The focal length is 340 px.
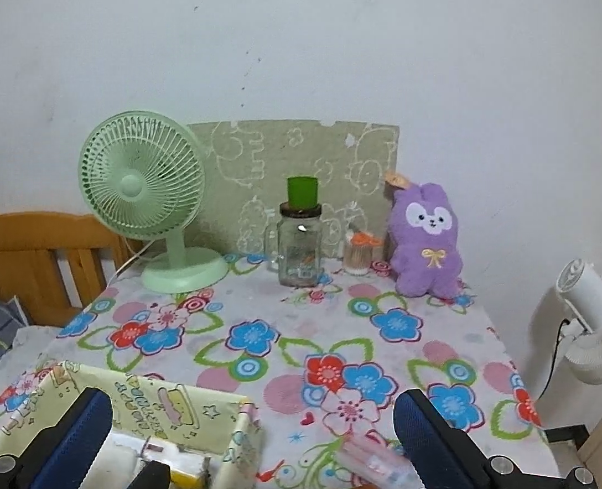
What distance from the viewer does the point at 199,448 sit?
10.13 inches

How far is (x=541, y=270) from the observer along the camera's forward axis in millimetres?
698

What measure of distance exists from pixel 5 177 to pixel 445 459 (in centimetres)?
111.2

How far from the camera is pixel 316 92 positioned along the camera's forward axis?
24.24 inches

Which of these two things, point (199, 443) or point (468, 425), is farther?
point (468, 425)

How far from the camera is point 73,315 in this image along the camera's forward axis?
32.41 inches

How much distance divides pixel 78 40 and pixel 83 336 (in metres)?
0.68

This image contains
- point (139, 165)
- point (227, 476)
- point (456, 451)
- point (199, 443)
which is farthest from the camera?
point (139, 165)

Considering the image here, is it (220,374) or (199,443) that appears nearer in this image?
(199,443)

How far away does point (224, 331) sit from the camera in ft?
1.56

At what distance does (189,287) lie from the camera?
23.09 inches

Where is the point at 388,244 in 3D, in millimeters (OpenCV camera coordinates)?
(188, -3, 715)

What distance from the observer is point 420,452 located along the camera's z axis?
3.39 inches

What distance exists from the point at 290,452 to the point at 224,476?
0.445 ft

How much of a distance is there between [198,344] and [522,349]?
0.86 m

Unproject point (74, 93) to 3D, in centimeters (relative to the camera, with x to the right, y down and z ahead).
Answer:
(-50.9, -38.3, 61.9)

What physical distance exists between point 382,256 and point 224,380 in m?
0.45

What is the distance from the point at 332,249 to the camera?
28.75 inches

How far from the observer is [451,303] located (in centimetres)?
56.7

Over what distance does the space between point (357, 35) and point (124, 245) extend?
677 millimetres

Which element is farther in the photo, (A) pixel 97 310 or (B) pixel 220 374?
(A) pixel 97 310

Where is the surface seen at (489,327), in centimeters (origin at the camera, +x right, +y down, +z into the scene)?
(32.1, 12.4, 49.7)

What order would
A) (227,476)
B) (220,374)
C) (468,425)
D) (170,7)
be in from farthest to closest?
(170,7) → (220,374) → (468,425) → (227,476)
